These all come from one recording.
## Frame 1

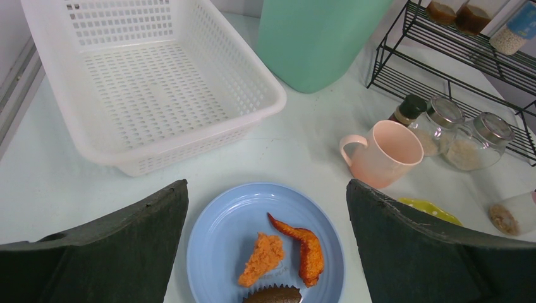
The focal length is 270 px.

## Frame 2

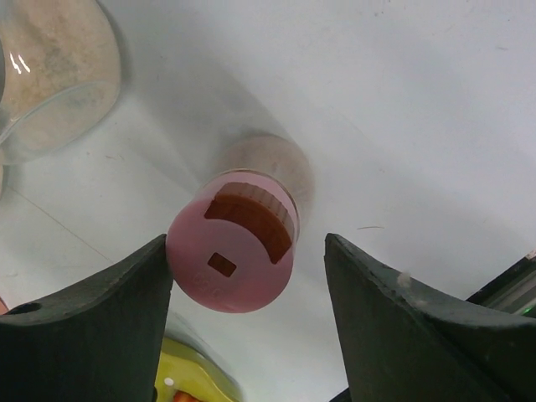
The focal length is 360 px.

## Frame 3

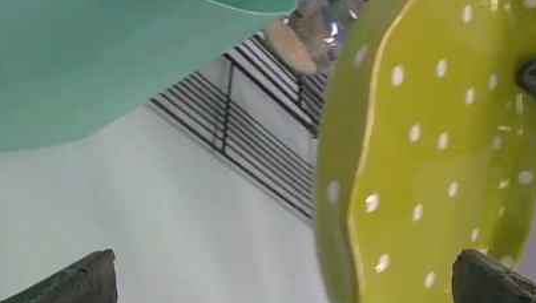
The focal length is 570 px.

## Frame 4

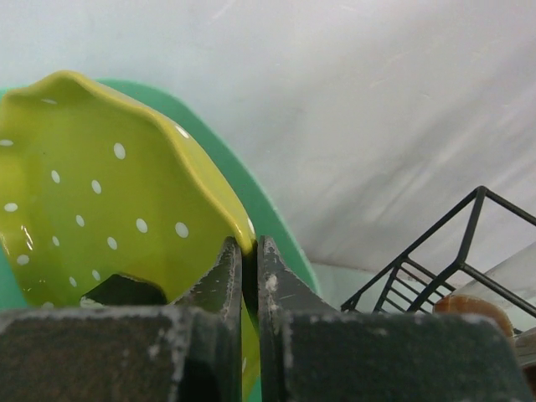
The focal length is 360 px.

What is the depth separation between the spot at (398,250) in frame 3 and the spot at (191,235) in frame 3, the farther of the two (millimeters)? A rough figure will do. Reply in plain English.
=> About 403 millimetres further away.
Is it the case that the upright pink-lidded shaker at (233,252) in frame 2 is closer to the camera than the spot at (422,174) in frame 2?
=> yep
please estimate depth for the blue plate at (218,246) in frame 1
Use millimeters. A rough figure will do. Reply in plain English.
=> It's about 341 millimetres away.
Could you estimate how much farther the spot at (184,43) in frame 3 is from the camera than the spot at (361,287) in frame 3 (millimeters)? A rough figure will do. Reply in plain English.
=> About 208 millimetres further away.
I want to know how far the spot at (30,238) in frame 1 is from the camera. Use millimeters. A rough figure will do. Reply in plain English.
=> 299 millimetres, roughly.
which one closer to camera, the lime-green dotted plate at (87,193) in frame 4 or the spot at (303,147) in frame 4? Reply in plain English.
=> Looks like the lime-green dotted plate at (87,193) in frame 4.
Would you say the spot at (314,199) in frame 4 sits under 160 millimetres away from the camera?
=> nope
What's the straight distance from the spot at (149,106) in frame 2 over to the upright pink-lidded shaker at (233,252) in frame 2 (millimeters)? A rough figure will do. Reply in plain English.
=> Roughly 136 millimetres in a straight line.
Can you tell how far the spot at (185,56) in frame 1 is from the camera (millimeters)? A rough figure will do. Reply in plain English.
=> Somewhere near 534 millimetres.
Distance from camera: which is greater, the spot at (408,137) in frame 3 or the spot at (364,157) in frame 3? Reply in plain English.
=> Farther: the spot at (408,137) in frame 3
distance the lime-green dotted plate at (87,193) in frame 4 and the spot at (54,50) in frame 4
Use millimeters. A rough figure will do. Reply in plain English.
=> ~151 millimetres
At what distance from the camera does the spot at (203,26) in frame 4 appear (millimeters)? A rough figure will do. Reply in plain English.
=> 245 millimetres or so.
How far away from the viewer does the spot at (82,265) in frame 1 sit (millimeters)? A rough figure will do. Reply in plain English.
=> The depth is 65 millimetres.
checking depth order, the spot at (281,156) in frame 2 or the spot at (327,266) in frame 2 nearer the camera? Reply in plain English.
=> The spot at (327,266) in frame 2 is in front.
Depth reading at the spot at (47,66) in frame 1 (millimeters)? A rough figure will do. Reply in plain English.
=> About 324 millimetres from the camera.
